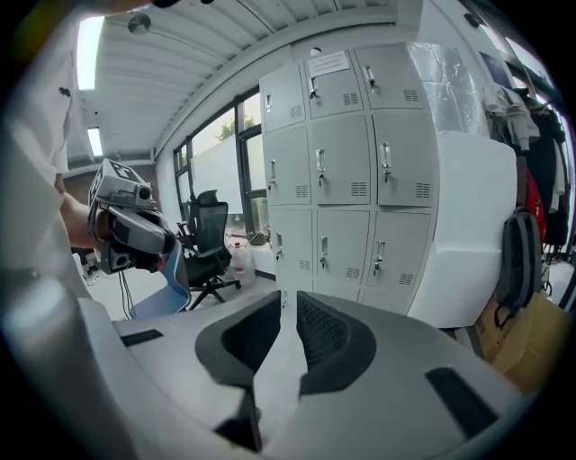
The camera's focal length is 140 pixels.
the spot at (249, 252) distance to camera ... 162.7 centimetres
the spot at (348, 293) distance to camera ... 73.7 centimetres
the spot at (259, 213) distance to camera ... 192.5 centimetres
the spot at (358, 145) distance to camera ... 51.7 centimetres
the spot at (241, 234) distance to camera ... 212.6 centimetres
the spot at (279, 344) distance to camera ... 84.0 centimetres
